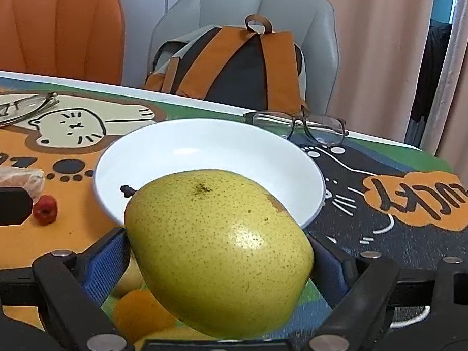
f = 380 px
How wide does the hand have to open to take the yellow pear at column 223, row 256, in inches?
Something like 2.0 inches.
